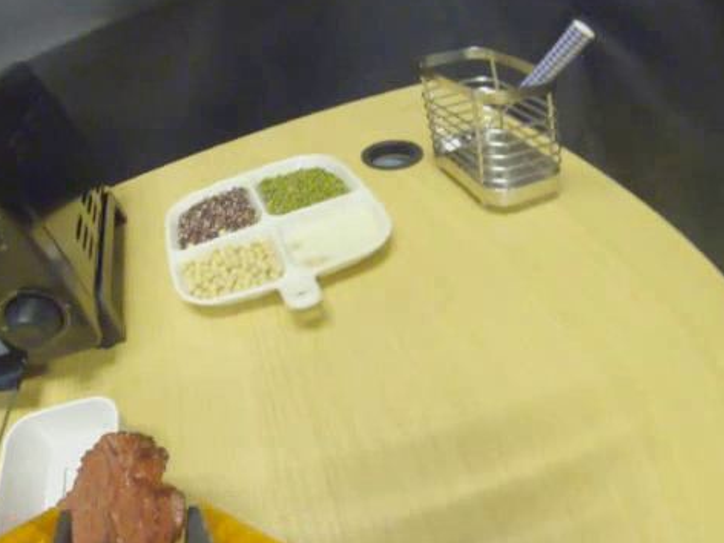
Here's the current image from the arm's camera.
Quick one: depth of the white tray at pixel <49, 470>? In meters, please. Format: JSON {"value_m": 0.200}
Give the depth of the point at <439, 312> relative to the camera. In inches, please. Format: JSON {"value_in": 11.8}
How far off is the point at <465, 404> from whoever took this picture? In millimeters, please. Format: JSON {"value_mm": 247}
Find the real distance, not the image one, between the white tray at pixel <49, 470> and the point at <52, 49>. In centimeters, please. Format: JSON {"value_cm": 53.1}
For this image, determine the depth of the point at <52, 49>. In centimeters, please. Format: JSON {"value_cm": 44.6}
